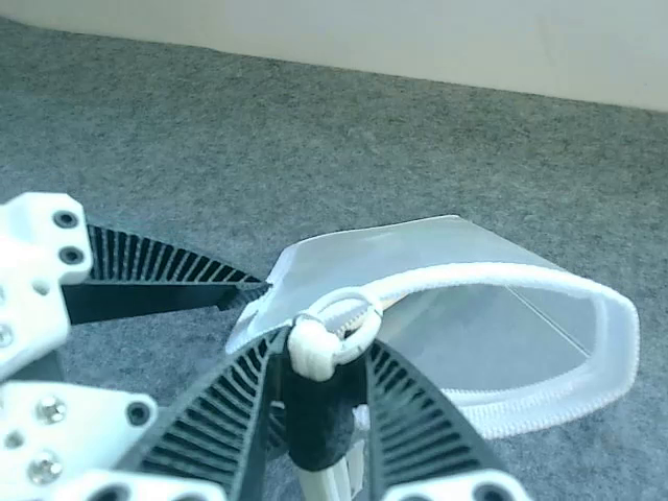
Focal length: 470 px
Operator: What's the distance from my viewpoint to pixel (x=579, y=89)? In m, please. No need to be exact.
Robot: 0.44 metres
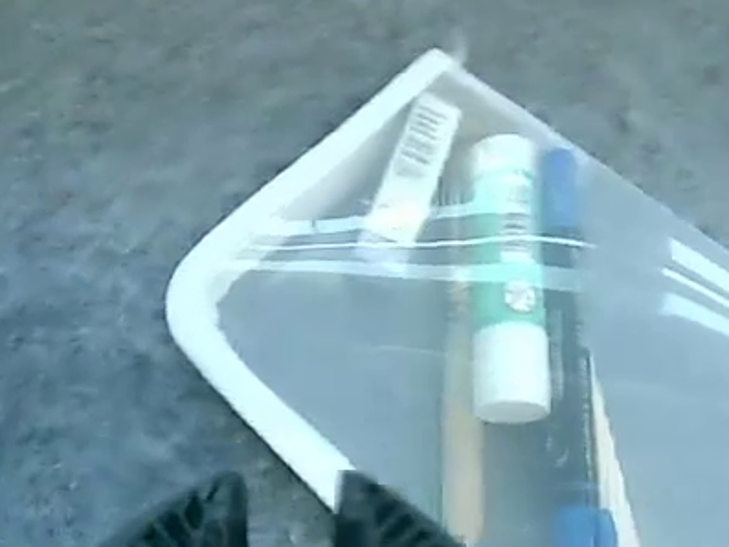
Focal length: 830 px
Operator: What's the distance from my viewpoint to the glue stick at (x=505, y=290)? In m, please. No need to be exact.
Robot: 0.26 metres
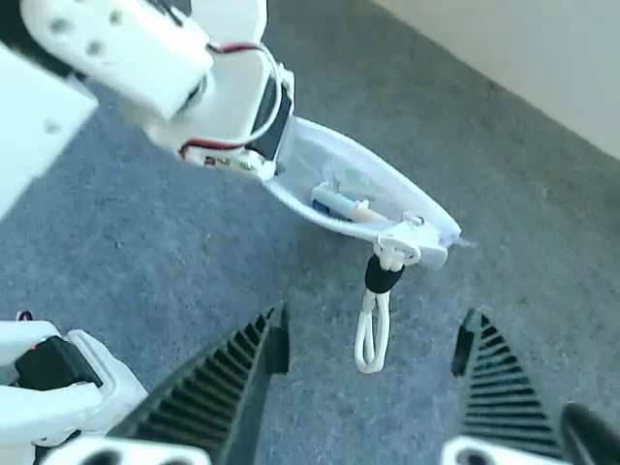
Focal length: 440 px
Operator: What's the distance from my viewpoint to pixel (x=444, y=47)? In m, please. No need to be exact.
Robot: 0.57 metres
